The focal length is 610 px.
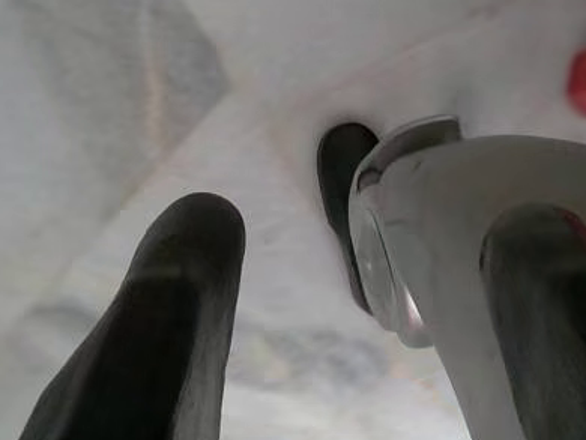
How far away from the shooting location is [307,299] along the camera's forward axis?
2.059 ft

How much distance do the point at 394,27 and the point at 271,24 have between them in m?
0.12

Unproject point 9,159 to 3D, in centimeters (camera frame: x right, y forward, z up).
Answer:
(-28.8, 62.9, 6.1)

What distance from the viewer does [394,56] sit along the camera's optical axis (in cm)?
57.4

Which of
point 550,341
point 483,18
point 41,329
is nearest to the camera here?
point 550,341

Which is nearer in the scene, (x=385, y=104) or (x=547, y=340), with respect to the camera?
(x=547, y=340)

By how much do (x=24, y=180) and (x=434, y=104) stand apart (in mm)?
420

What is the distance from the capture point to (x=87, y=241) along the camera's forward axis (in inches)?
25.14

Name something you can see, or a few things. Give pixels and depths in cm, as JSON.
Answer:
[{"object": "marble floor", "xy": [12, 44], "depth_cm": 60.6}]

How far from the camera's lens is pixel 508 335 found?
9.2 centimetres

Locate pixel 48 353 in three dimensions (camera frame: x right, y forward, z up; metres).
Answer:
(-0.262, 0.668, -0.144)

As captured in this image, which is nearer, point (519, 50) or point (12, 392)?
point (519, 50)

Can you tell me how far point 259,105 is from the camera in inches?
23.42

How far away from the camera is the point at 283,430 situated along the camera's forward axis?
2.161 feet

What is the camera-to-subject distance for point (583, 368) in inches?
2.65

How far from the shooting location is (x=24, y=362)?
26.48 inches

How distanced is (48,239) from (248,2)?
0.32m

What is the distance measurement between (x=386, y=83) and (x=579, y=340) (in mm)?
534
